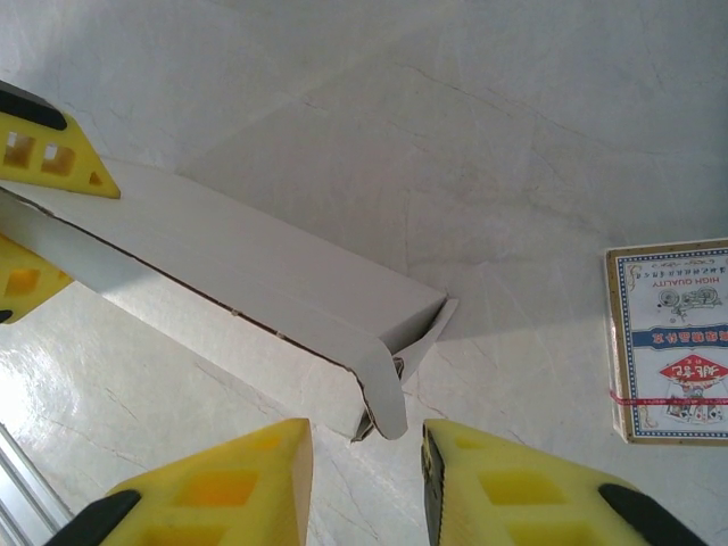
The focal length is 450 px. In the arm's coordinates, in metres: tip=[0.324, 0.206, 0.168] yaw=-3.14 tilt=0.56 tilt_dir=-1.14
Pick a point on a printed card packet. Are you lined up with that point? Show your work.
Printed card packet: at (671, 341)
Spot straight below the gripper: (389, 413)
Gap right in the picture ≈ 0.104 m
Gap up in the picture ≈ 0.010 m
Picture right, in the arm's axes = (cos(yaw), sin(yaw)) = (cos(-3.14), sin(-3.14)) = (-1.000, -0.002)
Picture up, in the arm's axes = (-sin(yaw), cos(yaw)) = (0.002, -1.000)
Move = gap right × picture right + gap up × picture up = 0.104 × (-1.000, -0.002) + 0.010 × (0.002, -1.000) = (-0.104, -0.010) m
New position = tip + move = (0.324, 0.206) + (-0.104, -0.010) = (0.220, 0.196) m
Distance to move = √((-0.104)² + (-0.010)²) = 0.104 m
Lined up (within 0.02 m)? 0.104 ≥ 0.02, so no
